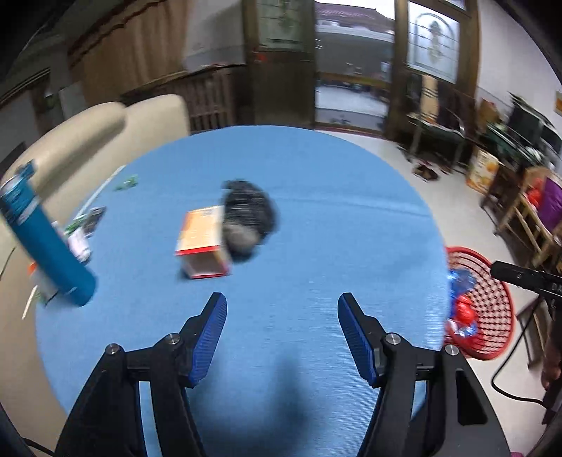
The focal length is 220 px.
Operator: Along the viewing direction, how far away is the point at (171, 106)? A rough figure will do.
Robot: 76 centimeters
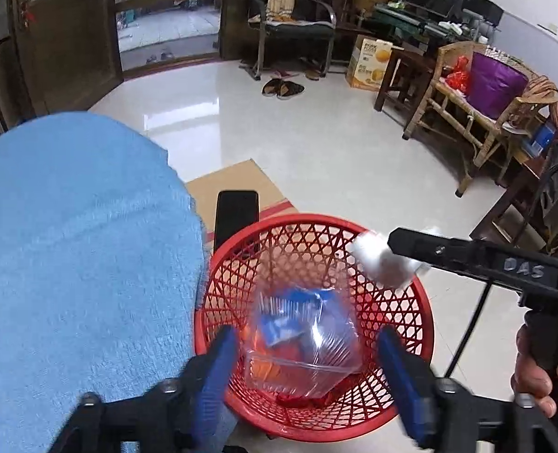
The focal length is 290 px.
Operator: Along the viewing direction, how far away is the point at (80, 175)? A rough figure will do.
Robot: 28 centimeters
